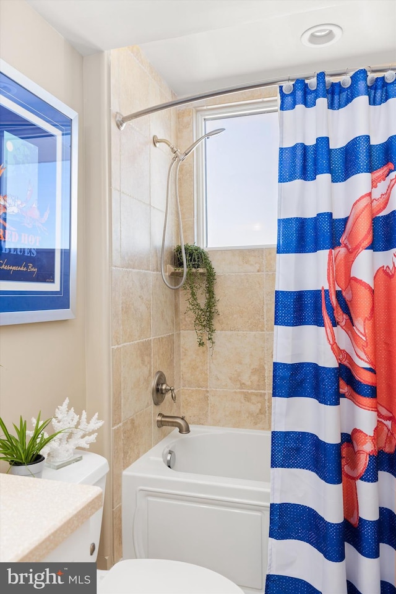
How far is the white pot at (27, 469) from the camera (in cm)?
120.4
